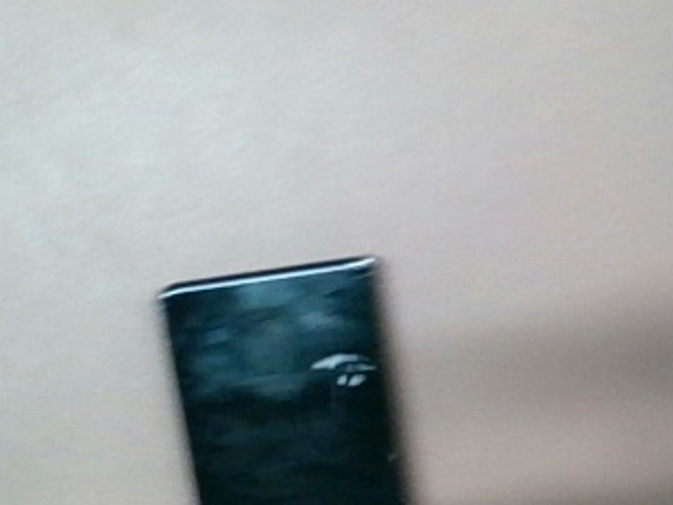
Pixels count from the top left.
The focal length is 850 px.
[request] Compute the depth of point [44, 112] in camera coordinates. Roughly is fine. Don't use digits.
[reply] Two hundred ninety-nine millimetres
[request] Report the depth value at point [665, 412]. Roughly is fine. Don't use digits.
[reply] Two hundred seventy-four millimetres
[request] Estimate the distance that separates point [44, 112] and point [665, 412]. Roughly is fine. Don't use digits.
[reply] Two hundred thirty millimetres
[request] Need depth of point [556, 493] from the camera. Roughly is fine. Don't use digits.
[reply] Two hundred eighty millimetres
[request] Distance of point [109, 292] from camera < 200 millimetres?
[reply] No
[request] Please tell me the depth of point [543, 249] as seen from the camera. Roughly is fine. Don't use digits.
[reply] Two hundred seventy-eight millimetres
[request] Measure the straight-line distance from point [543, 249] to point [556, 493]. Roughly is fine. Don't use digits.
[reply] Eighty-five millimetres
